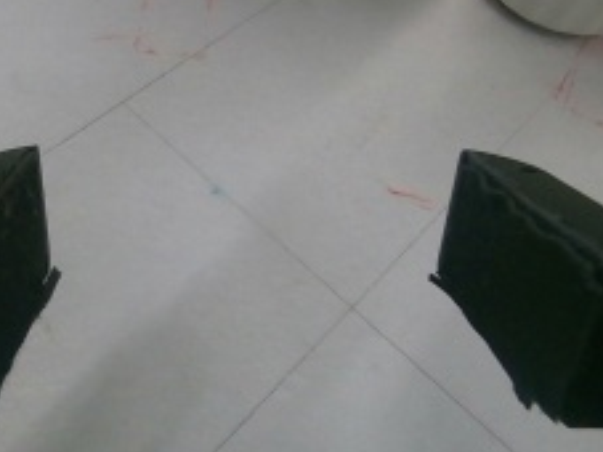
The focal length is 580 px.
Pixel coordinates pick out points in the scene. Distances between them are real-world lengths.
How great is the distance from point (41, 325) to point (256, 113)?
92mm

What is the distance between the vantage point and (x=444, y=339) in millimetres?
159

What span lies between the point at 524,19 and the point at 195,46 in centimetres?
12.5

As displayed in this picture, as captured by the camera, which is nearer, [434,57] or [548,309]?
[548,309]

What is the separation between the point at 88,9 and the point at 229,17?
49 mm

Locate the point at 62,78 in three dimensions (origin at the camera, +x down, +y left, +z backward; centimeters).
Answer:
(-4.7, 7.6, -17.4)

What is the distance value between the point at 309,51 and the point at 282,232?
73 mm

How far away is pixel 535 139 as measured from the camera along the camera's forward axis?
7.95 inches

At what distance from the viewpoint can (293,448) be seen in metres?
0.135

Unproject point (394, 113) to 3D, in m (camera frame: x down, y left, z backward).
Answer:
(-0.037, -0.029, -0.196)

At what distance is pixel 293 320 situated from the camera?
15.2 centimetres

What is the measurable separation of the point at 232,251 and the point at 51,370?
0.056 m

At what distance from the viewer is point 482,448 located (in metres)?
0.146

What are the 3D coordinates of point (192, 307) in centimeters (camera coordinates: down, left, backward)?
(2.1, 2.9, -14.7)

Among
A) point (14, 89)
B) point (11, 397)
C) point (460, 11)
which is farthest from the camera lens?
point (460, 11)

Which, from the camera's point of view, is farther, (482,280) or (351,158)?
(351,158)

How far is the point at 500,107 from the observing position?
207 millimetres

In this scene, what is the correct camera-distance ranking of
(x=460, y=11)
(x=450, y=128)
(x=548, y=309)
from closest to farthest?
(x=548, y=309) < (x=450, y=128) < (x=460, y=11)

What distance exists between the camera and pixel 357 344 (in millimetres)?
152

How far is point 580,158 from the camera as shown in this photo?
0.661 feet

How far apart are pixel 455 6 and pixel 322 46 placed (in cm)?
5.9

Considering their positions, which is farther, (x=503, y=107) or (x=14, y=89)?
(x=503, y=107)

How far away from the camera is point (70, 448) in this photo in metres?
0.123
